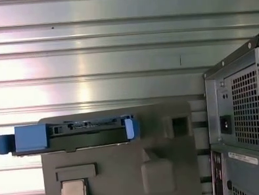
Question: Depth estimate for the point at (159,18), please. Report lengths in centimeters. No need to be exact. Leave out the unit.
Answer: 39

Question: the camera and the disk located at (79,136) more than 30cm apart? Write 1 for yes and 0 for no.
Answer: 0

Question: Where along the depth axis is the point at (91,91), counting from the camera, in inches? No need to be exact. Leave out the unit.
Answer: 15

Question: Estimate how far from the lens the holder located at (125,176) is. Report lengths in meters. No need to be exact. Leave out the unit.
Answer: 0.36

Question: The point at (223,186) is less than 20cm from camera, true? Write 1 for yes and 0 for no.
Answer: 0

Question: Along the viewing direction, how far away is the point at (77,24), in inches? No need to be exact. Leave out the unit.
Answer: 16

